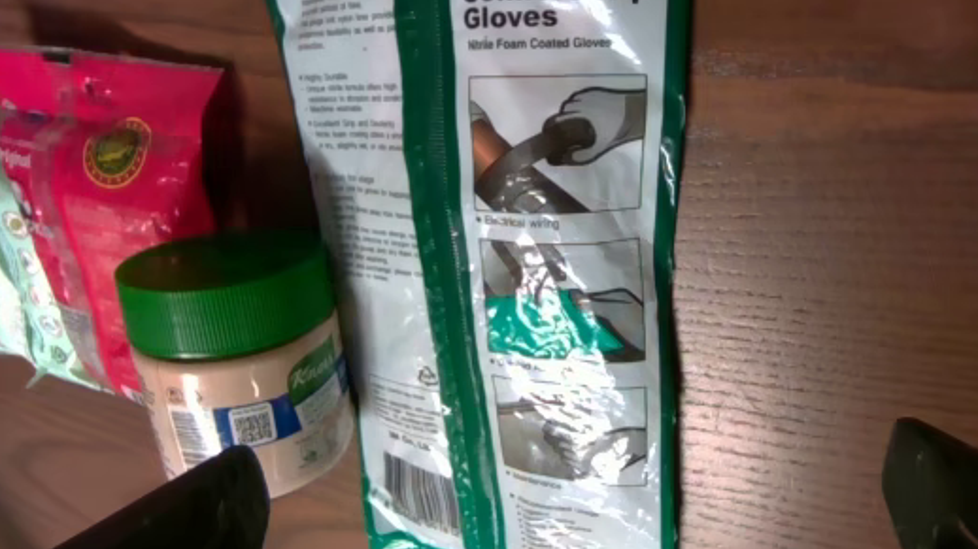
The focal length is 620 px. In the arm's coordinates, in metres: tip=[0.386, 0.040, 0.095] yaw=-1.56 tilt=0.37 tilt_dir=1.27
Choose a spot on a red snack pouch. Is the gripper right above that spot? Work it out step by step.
Red snack pouch: at (101, 153)
Spot straight below the gripper: (678, 274)
Error right in the picture: about -0.210 m
Error up in the picture: about 0.029 m
Picture right, in the arm's axes = (cos(yaw), sin(yaw)) = (cos(-1.56), sin(-1.56)) = (0.011, -1.000)
Picture up, in the arm's axes = (-sin(yaw), cos(yaw)) = (1.000, 0.011)
Move = error right * picture right + error up * picture up = -0.210 * (0.011, -1.000) + 0.029 * (1.000, 0.011) = (0.027, 0.210) m
Target = tip + move = (0.386, 0.040) + (0.027, 0.210) = (0.413, 0.250) m
Distance to move = sqrt(0.027^2 + 0.210^2) = 0.212 m
Lined up (within 0.02 m)? 0.212 >= 0.02, so no
